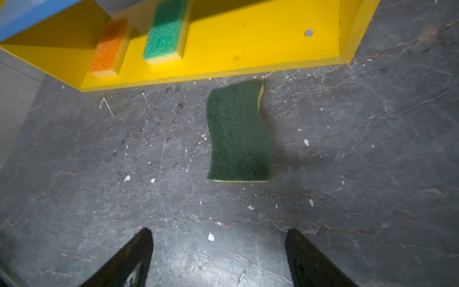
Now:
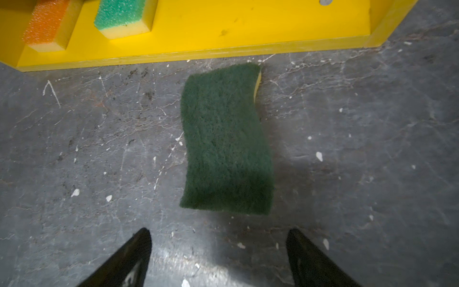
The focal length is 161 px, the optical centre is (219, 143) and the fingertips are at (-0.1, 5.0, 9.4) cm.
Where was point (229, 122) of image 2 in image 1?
[240, 120]
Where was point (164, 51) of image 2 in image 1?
[192, 72]
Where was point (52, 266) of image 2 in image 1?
[111, 231]
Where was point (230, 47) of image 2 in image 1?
[241, 68]
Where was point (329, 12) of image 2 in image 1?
[311, 40]
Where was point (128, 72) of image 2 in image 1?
[164, 89]
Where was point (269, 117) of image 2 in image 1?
[270, 117]
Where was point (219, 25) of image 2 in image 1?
[232, 52]
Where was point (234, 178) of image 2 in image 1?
[244, 157]
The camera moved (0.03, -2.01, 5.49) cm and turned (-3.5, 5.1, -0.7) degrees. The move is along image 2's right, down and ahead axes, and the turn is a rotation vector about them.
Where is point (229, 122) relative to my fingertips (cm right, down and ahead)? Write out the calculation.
In image 1: (240, 120)
Lens distortion: small
Corrected for the turn = (240, 120) rotated by (3.5, -5.1, 0.7) degrees = (226, 110)
Disparity in y = 110 - 122 = -12 px
Pixels from centre = 110 - 143 = -33 px
Depth = (focal length * move down - pixels from centre * move ahead) / disparity = (161 * (-2.01) - (-33) * 5.49) / (-12) = (-323.61 - (-181.17)) / (-12) = -142.44 / (-12) = 11.9 cm
Right of the camera = (x - centre x) * depth / focal length = (229 - 219) * 11.9 / 161 = 0.7 cm
Down from the camera = (y - centre y) * depth / focal length = (122 - 143) * 11.9 / 161 = -1.6 cm
From the fingertips = (right, down, depth) - fingertips = (0.7, -1.6, 11.9) - (-0.1, 5.0, 9.4) = (0.8, -6.6, 2.5) cm
Between the fingers? no
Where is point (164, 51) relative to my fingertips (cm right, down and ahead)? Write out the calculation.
In image 1: (192, 72)
Lens distortion: small
Corrected for the turn = (192, 72) rotated by (3.5, -5.1, 0.7) degrees = (177, 58)
Disparity in x = 177 - 164 = 13 px
Pixels from centre = 177 - 219 = -42 px
Depth = (focal length * move right - pixels from centre * move ahead) / disparity = (161 * 0.03 - (-42) * 5.49) / 13 = (4.83 - (-230.58)) / 13 = 235.41 / 13 = 18.1 cm
Right of the camera ~ -6.2 cm
Down from the camera ~ -9.7 cm
From the fingertips = (right, down, depth) - fingertips = (-6.2, -9.7, 18.1) - (-0.1, 5.0, 9.4) = (-6.1, -14.7, 8.7) cm
Between the fingers? no
